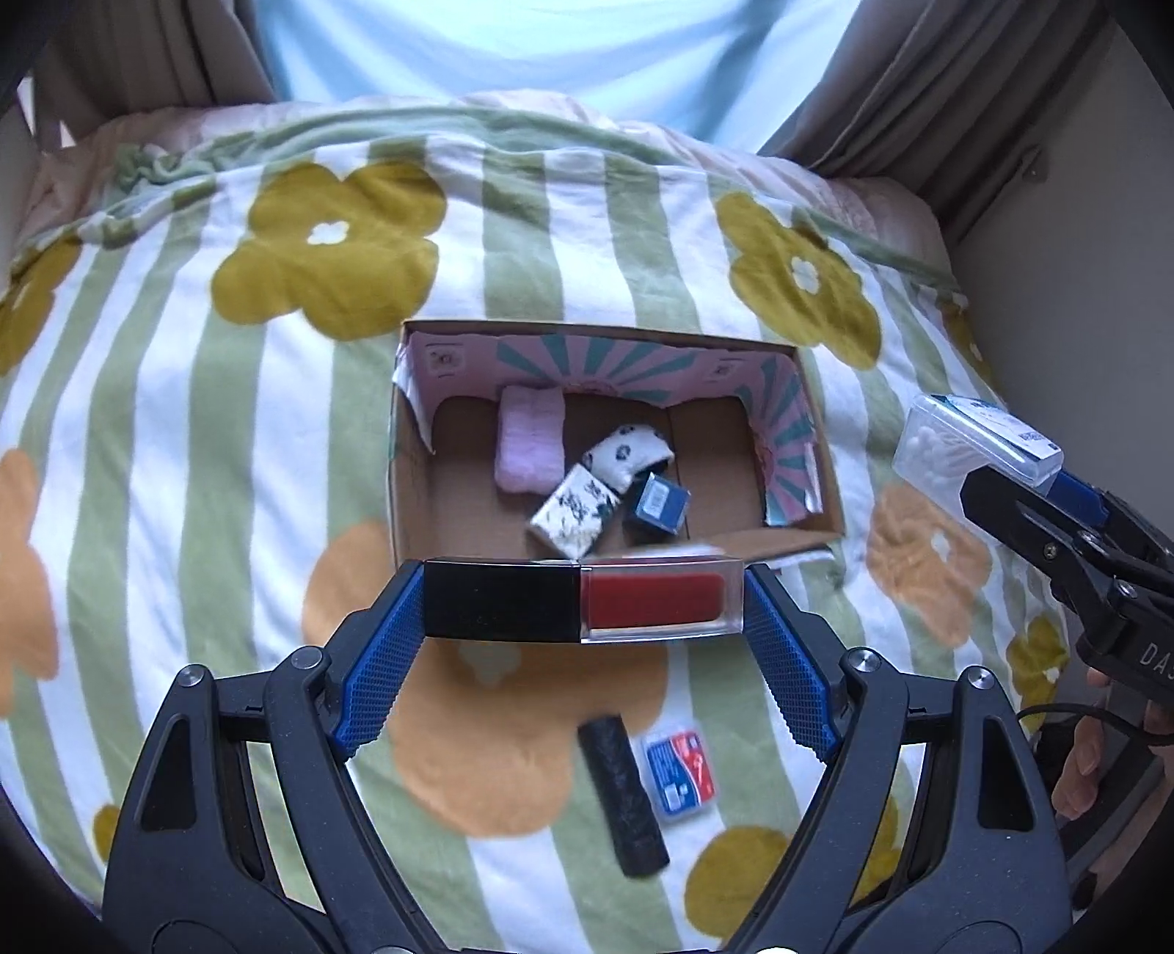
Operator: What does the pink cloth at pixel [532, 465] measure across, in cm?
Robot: Approx. 4.9 cm
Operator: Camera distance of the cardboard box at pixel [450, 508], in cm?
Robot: Approx. 33.3 cm
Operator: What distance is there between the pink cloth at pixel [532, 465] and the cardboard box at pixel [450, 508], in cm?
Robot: Approx. 7.2 cm
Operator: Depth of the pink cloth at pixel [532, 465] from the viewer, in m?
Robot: Approx. 0.336 m
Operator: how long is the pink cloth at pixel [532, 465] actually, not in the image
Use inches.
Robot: Approx. 3.1 in
